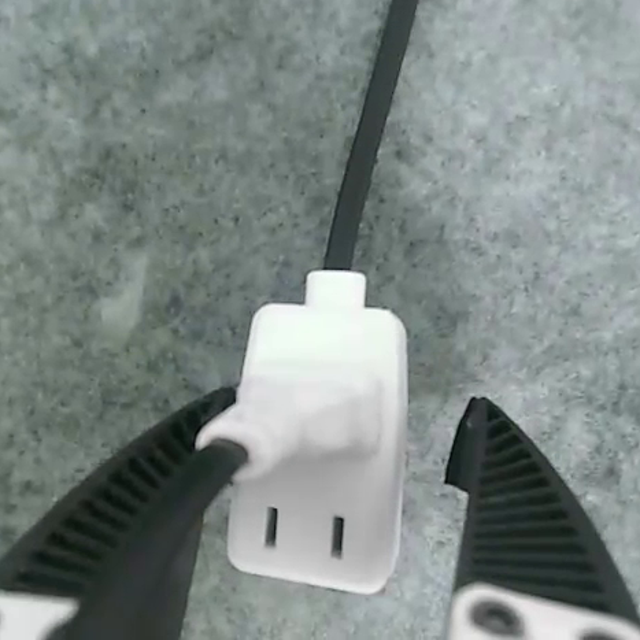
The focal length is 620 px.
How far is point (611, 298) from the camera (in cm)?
14.1
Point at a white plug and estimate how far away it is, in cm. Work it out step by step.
Position in the image: (339, 352)
Endpoints: (293, 580), (311, 272)
Apparent size = √((311 − 293)² + (580 − 272)²) = 309 px
Physical size ≈ 5.6 cm
Depth = focal length × physical size ÷ apparent size = 620 × 5.6 ÷ 309 = 11.2 cm
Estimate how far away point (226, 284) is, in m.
0.133
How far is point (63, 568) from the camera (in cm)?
8.0
